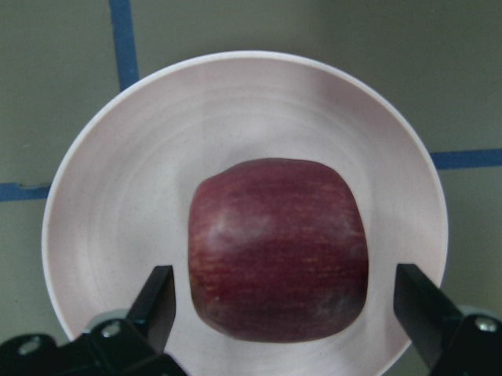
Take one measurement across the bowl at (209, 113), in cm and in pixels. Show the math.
Real span ≈ 19.0 cm
Opposite edges: (45, 213), (445, 213)
Span in pixels = 445 − 45 = 400 px
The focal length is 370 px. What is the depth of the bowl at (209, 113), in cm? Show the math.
Depth = focal length × real span ÷ span in pixels = 370 × 19.0 ÷ 400 = 17.6 cm
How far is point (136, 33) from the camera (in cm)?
17.7
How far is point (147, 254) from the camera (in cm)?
19.7
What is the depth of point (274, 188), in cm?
13.3
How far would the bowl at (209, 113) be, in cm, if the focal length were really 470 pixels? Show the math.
Depth = focal length × real span ÷ span in pixels = 470 × 19.0 ÷ 400 = 22.3 cm
